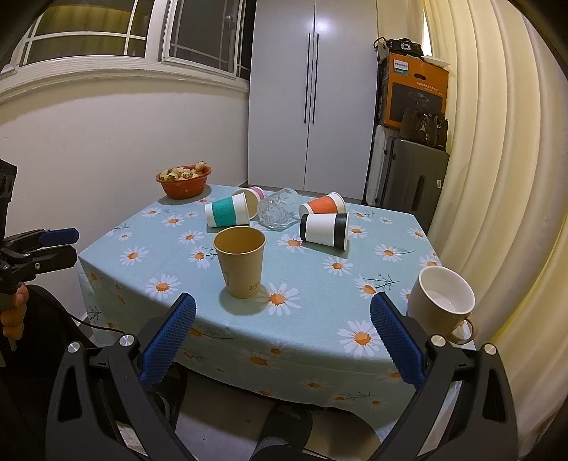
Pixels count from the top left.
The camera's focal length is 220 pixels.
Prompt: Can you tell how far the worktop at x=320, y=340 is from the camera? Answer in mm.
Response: 248 millimetres

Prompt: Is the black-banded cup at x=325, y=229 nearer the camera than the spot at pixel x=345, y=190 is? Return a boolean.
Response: true

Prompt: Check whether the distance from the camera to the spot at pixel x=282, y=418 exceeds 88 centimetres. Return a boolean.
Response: false

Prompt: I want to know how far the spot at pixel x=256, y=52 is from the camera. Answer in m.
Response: 1.303 metres

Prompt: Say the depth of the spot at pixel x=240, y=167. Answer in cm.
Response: 178.6 centimetres

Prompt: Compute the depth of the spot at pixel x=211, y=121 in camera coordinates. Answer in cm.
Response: 120.9 centimetres

